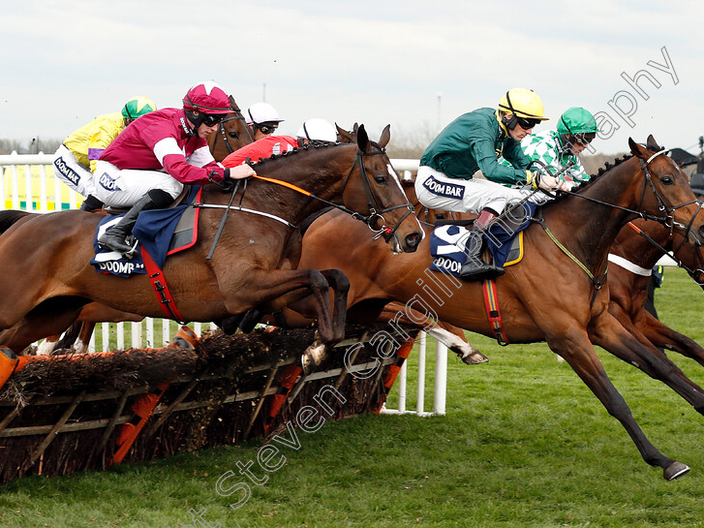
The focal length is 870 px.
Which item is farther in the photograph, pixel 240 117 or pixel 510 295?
pixel 240 117

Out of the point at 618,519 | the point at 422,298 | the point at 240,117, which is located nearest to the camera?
the point at 618,519

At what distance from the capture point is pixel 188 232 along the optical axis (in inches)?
182

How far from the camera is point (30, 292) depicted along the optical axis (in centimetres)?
487

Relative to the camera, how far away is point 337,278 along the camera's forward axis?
14.4 ft

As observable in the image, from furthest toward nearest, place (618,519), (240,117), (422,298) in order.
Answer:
(240,117)
(422,298)
(618,519)

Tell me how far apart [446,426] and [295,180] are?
8.45 ft

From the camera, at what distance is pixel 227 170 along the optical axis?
4689 mm

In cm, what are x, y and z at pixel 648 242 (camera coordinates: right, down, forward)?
(205, -15, 601)

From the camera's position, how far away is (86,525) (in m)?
4.05

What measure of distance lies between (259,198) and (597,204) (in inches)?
77.2

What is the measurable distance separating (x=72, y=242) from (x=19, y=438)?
1.09 m

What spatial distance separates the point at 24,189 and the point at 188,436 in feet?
9.96

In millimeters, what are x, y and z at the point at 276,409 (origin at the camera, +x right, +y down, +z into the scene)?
(-501, 964, 5793)

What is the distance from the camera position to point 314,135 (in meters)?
6.28

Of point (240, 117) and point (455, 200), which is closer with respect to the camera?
point (455, 200)

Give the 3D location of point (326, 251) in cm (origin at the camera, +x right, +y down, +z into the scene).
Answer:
(-16, -8, 565)

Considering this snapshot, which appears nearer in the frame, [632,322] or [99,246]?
[99,246]

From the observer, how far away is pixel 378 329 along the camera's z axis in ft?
20.3

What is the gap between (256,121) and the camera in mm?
6733

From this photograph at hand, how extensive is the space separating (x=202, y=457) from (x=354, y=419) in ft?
4.98

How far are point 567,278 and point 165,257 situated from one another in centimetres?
225

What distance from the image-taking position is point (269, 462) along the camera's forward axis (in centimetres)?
535
